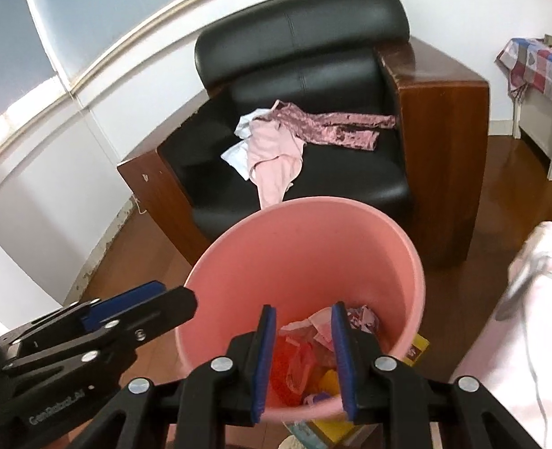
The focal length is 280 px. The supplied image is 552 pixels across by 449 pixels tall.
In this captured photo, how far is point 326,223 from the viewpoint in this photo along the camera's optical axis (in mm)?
305

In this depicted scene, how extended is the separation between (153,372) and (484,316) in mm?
1052

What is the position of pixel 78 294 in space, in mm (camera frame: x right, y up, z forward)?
(-1190, -389, 1308)

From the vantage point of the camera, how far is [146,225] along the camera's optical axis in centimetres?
154.7

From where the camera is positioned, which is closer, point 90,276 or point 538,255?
point 538,255

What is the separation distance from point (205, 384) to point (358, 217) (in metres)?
0.235

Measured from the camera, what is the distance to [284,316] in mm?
373

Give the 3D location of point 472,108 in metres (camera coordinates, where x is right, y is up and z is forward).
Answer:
(0.342, 0.216, 0.373)

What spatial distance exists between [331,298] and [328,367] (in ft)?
0.320

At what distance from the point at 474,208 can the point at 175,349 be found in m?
0.988

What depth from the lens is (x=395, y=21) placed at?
0.678 m

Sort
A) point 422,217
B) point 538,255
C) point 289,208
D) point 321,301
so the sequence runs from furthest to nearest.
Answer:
point 422,217
point 321,301
point 289,208
point 538,255

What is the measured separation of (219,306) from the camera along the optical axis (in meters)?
0.295

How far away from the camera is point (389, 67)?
1.633 feet

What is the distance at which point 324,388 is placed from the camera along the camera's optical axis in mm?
298

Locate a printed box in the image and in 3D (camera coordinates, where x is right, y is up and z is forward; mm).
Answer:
[418,348], at (210, -184, 344)

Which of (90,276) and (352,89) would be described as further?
(90,276)

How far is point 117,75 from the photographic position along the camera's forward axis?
119.8 centimetres
